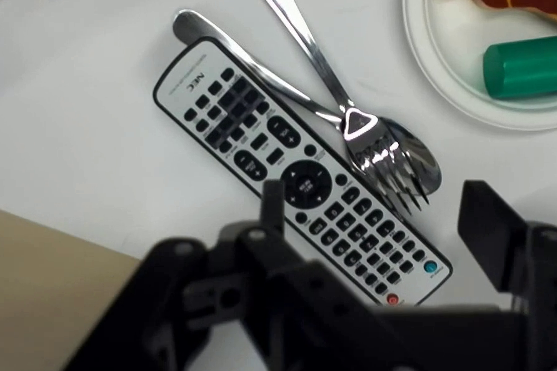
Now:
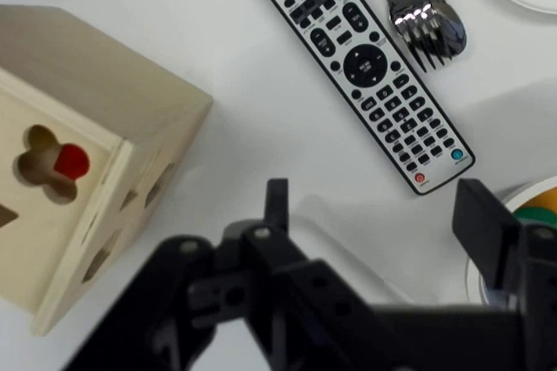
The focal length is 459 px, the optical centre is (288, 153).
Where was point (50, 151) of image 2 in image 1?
out of view
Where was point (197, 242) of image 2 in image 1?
on the gripper
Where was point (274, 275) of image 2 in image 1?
on the gripper
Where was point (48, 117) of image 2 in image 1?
out of view
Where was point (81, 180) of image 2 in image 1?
out of view
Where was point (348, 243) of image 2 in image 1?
out of view
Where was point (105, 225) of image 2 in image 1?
out of view
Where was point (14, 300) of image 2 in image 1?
out of view
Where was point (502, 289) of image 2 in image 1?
on the gripper
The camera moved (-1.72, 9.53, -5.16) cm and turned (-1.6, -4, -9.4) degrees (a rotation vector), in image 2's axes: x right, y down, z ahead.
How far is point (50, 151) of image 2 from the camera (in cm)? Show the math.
Same point in image 1: out of view, so can't triangulate
Depth by eye: about 25.0 cm
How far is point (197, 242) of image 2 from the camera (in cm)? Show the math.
Same point in image 1: it moves with the camera, so can't triangulate
Depth by eye: about 11.7 cm
